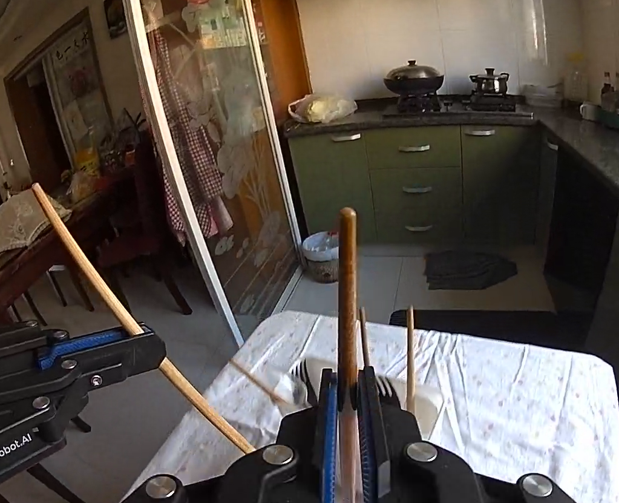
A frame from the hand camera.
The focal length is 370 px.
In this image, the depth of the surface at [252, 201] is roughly 1.65 metres.
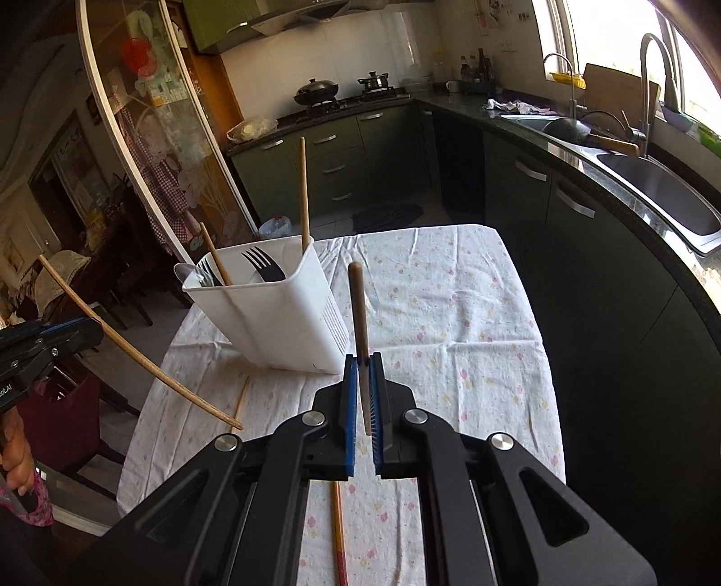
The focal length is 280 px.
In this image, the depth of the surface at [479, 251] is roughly 0.41 metres.
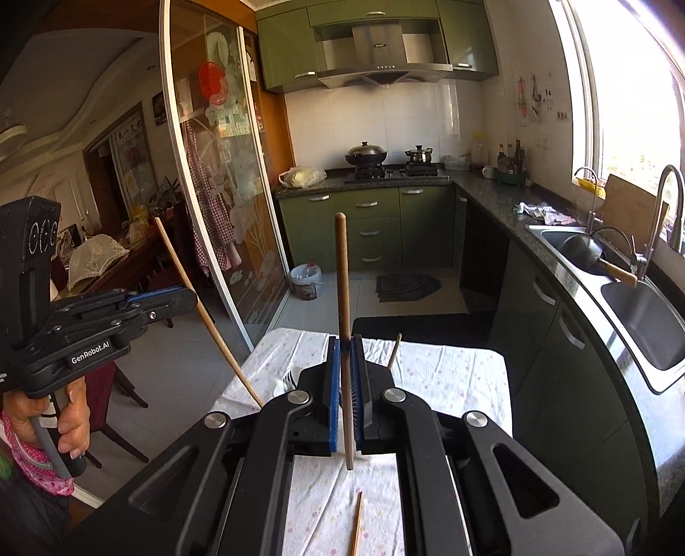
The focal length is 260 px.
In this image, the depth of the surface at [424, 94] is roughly 1.72 metres.
